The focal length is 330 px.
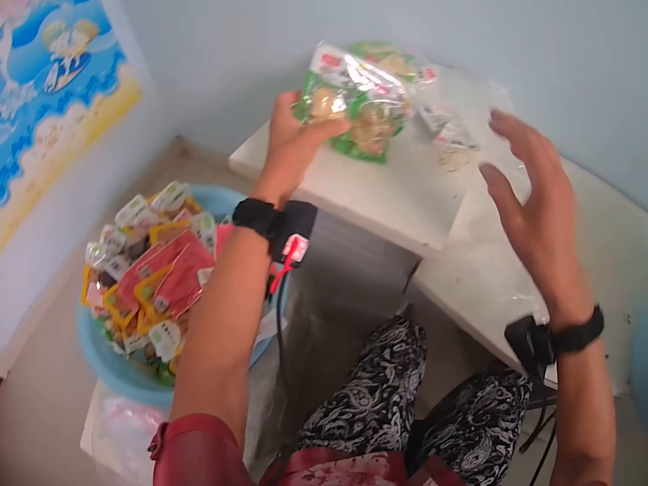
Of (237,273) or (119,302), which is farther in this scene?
(119,302)

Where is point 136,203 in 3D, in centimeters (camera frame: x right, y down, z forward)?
(-40.2, -8.5, 61.9)

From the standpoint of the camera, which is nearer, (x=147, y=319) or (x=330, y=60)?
(x=330, y=60)

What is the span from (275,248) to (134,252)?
420 mm

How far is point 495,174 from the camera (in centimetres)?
27.0

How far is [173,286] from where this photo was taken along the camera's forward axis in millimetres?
518

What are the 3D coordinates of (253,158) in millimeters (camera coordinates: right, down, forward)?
(-103, -124, 464)

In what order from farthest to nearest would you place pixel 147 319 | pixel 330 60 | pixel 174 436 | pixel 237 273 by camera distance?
1. pixel 147 319
2. pixel 330 60
3. pixel 237 273
4. pixel 174 436

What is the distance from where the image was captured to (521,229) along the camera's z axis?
241mm

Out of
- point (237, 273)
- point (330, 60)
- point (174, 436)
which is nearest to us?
point (174, 436)

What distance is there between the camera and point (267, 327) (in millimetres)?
491

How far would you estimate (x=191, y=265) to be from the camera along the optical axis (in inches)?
21.48

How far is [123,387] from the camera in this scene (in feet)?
1.69

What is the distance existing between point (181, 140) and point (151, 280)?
4.178 feet

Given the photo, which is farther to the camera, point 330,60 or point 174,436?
point 330,60

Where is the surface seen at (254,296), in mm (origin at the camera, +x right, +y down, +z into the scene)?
(-70, 54, 324)

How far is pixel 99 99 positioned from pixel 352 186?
4.228ft

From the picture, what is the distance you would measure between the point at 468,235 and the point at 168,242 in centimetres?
52.5

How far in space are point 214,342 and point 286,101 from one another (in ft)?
1.02

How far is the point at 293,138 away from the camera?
37.3 cm

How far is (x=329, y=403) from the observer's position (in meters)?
0.55

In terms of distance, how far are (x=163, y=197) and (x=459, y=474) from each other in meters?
0.79

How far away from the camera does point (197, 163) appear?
68.45 inches
